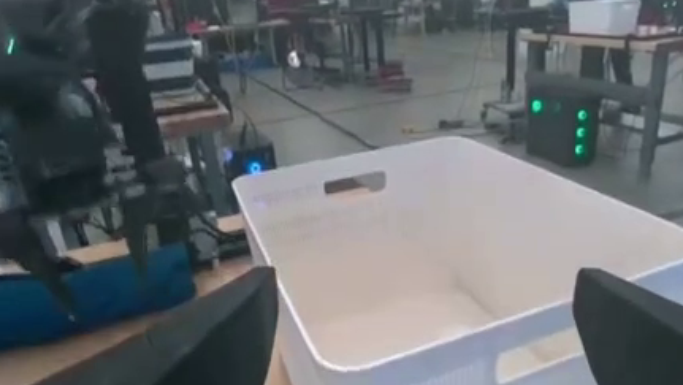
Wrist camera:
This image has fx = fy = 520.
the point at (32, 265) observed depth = 40.6 cm
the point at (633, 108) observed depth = 358.7 cm
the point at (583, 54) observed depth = 358.5 cm
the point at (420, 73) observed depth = 573.8 cm
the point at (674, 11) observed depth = 324.1 cm
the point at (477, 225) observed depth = 62.9 cm
